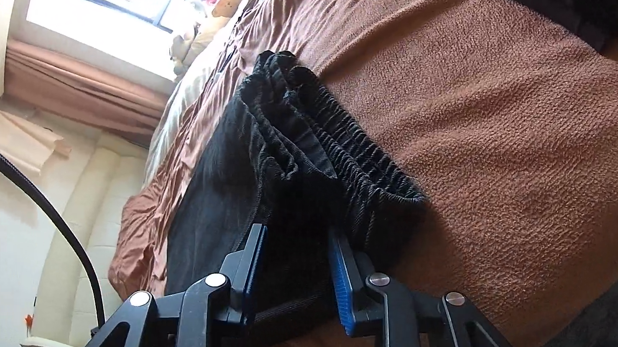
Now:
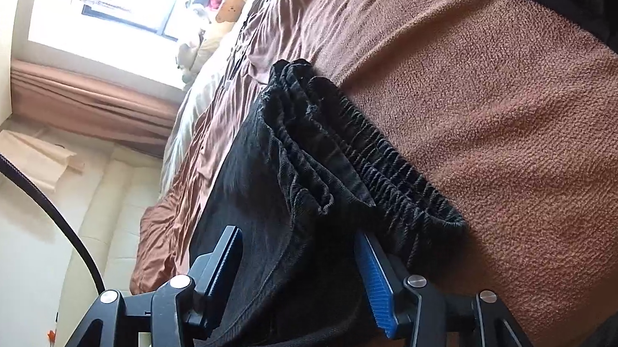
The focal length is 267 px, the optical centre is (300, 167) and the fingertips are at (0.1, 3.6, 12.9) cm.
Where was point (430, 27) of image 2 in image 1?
[407, 22]
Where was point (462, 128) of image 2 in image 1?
[427, 110]
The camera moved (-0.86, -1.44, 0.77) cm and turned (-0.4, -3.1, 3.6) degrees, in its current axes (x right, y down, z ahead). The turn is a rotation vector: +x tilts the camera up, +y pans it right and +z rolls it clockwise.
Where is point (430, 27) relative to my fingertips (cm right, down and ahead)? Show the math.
In image 1: (407, 22)
Lens distortion: large, but it has little effect on this depth
Without the rotation = (407, 22) rotated by (0.4, 3.1, -3.6) degrees = (415, 9)
Parallax in y = 9 − 27 = -18 px
Pixels from centre = 9 − 167 = -158 px
Depth = (focal length × move down − pixels from centre × move ahead) ÷ parallax = (267 × (-1.44) − (-158) × 0.77) ÷ (-18) = (-384.48 − (-121.66)) ÷ (-18) = -262.82 ÷ (-18) = 14.6 cm
Right of the camera ≈ 8.8 cm
Down from the camera ≈ -9.4 cm
Offset = (right, down, depth) − fingertips = (8.8, -9.4, 14.6) − (0.1, 3.6, 12.9) = (8.7, -13.0, 1.7) cm
Between the fingers? no
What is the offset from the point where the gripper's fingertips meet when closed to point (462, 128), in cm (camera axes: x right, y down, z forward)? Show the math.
In image 1: (427, 110)
Lens distortion: large, but it has little effect on this depth
Without the rotation = (427, 110) rotated by (0.4, 3.1, -3.6) degrees = (441, 98)
Parallax in y = 98 − 128 = -30 px
Pixels from centre = 98 − 167 = -69 px
Depth = (focal length × move down − pixels from centre × move ahead) ÷ parallax = (267 × (-1.44) − (-69) × 0.77) ÷ (-30) = (-384.48 − (-53.13)) ÷ (-30) = -331.35 ÷ (-30) = 11.0 cm
Right of the camera ≈ 7.7 cm
Down from the camera ≈ -1.9 cm
Offset = (right, down, depth) − fingertips = (7.7, -1.9, 11.0) − (0.1, 3.6, 12.9) = (7.6, -5.5, -1.9) cm
Between the fingers? no
